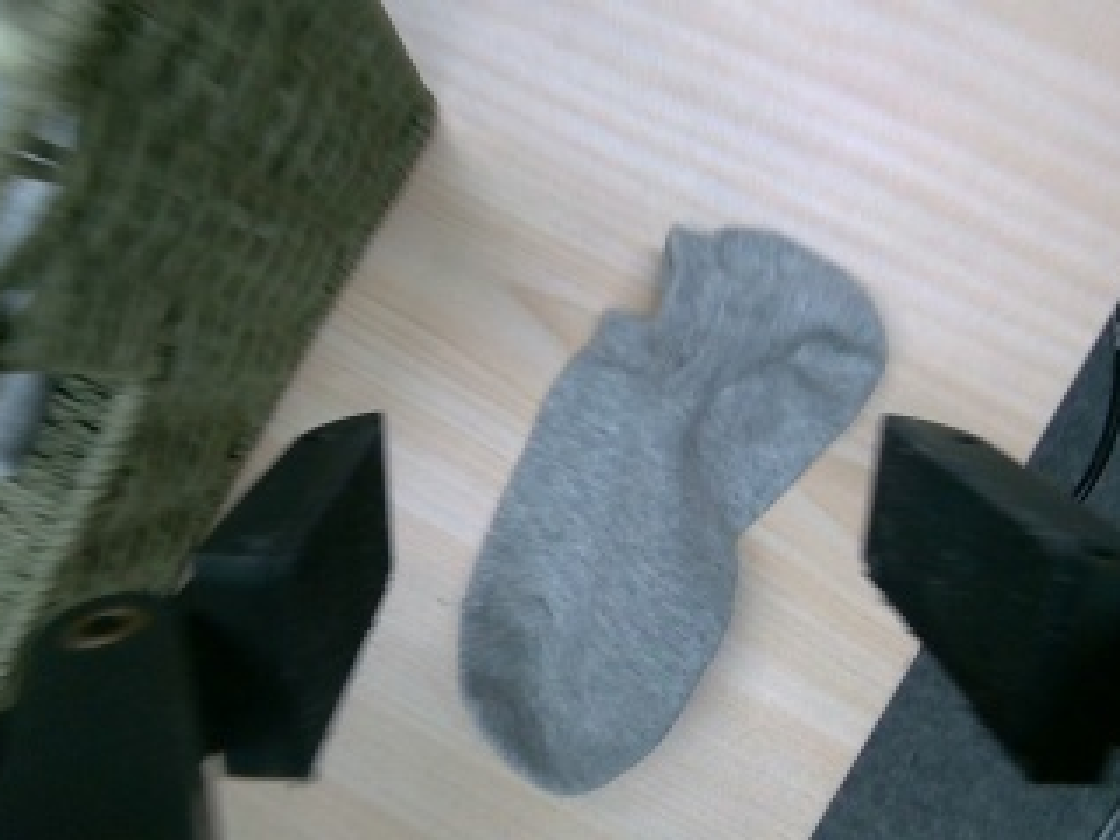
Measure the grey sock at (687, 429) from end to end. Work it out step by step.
True size ≈ 15.5 cm
Edge pixels: (498, 746), (796, 248)
Size in the image = √((796 - 498)² + (746 - 248)²) = 580 px
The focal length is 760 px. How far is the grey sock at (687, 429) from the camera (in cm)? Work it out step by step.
Depth = focal length × true size / size in the image = 760 × 15.5 / 580 = 20.3 cm
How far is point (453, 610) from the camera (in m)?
0.217
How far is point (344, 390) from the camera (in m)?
0.216
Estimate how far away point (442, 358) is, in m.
0.214
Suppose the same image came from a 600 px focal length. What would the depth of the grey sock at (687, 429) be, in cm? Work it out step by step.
Depth = focal length × true size / size in the image = 600 × 15.5 / 580 = 16.0 cm
